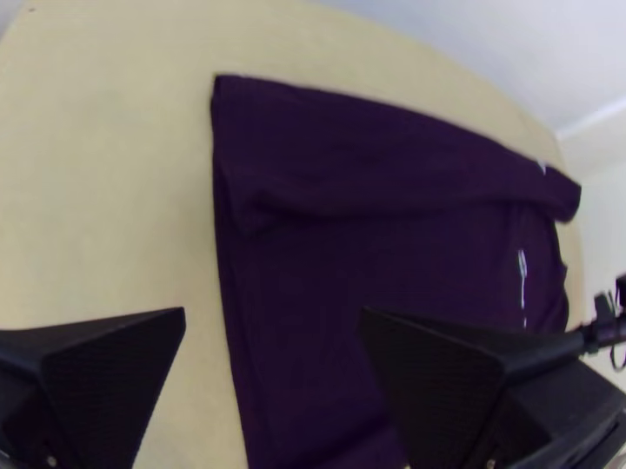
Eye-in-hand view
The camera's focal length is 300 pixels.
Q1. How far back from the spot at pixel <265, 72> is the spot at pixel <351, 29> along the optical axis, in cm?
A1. 7.1 centimetres

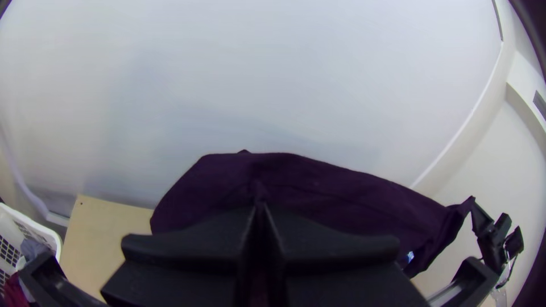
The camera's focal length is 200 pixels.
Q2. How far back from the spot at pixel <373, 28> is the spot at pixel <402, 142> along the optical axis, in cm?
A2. 28.8 centimetres

